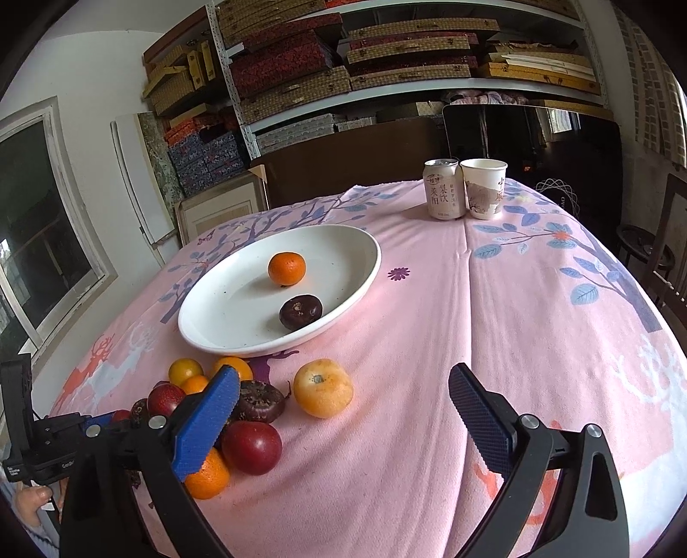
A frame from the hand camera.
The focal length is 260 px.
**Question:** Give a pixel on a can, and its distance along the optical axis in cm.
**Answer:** (x=445, y=189), 35.0 cm

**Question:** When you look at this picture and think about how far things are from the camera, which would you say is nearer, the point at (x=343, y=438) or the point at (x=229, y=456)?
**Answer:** The point at (x=229, y=456).

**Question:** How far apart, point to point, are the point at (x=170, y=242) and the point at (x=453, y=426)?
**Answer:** 169.0 cm.

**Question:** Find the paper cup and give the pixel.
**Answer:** (x=483, y=188)

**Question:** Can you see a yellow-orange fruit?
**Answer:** Yes.

